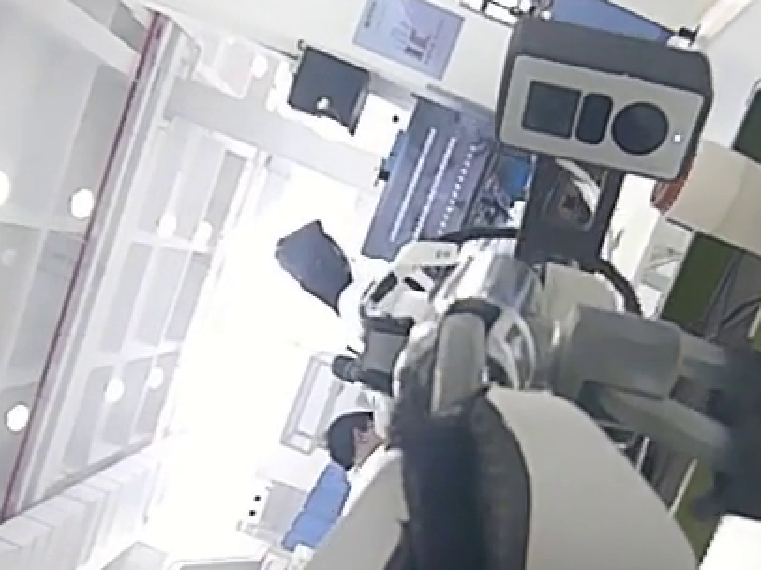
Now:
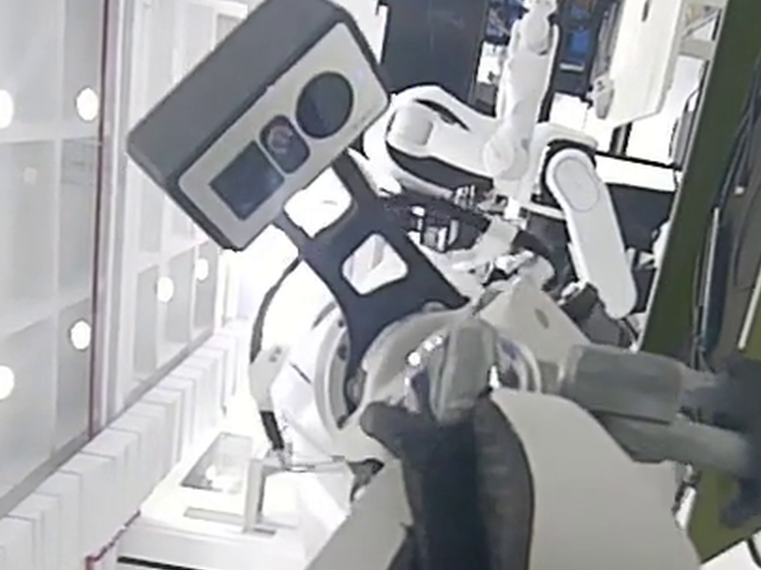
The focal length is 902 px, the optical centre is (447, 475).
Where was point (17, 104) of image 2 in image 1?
[14, 188]
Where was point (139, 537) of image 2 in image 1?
out of view
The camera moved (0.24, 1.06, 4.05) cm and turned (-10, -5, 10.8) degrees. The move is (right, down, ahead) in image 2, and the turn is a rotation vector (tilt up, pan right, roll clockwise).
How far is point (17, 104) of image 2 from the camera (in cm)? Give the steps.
Match in image 1: (14, 188)
Lens distortion: too large to triangulate
Depth by eye ≈ 497.5 cm
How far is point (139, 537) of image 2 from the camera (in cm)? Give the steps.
Match in image 1: out of view, so can't triangulate
Depth by eye ≈ 613.2 cm
